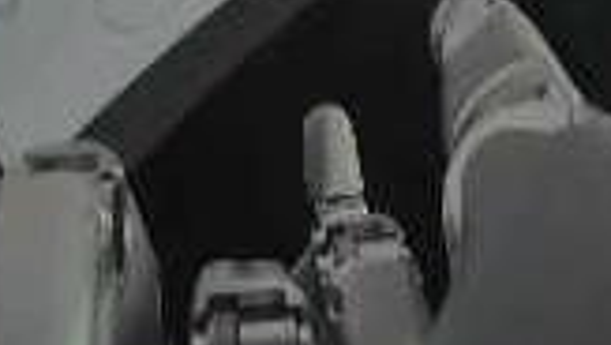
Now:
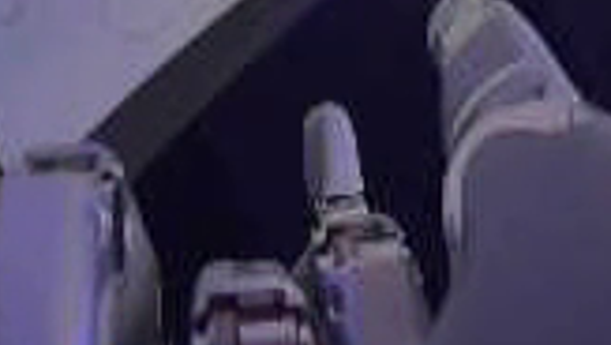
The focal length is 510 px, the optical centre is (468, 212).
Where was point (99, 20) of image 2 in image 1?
[95, 13]
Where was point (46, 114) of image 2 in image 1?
[44, 110]
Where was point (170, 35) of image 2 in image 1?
[166, 29]
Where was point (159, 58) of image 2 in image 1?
[155, 51]
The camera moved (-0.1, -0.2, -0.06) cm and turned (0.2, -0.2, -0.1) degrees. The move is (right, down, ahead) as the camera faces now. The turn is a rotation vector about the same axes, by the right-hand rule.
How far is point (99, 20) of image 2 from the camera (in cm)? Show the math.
Same point in image 1: (95, 13)
Lens distortion: too large to triangulate
Depth by eye ≈ 16.3 cm
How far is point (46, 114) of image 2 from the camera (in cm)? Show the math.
Same point in image 1: (44, 110)
Lens distortion: too large to triangulate
Depth by eye ≈ 16.2 cm
